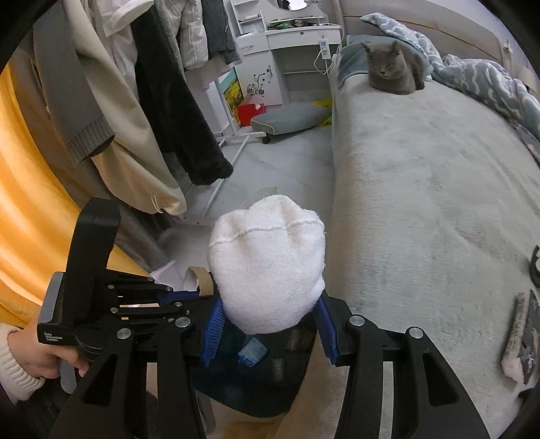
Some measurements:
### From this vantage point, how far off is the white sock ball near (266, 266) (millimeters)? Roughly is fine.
About 93 millimeters from the camera.

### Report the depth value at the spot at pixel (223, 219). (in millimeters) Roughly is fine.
108 millimeters or so.

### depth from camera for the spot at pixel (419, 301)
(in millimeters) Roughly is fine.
Its depth is about 116 millimeters.

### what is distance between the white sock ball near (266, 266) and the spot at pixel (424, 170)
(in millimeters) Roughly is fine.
~229 millimeters

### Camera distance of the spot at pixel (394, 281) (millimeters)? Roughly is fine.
Roughly 137 millimeters from the viewpoint.

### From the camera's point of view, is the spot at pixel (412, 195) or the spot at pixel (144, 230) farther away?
The farther one is the spot at pixel (144, 230).

